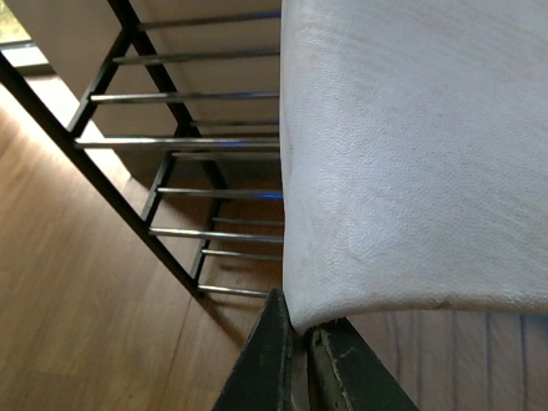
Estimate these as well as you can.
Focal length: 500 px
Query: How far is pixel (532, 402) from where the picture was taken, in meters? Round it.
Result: 0.13 m
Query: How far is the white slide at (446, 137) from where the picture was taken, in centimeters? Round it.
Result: 9 cm
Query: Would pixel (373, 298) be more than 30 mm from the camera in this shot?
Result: yes
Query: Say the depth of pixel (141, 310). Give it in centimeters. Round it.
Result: 70 cm
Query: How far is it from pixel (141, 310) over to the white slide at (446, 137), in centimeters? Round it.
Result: 67 cm
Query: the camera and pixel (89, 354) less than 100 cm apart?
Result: yes
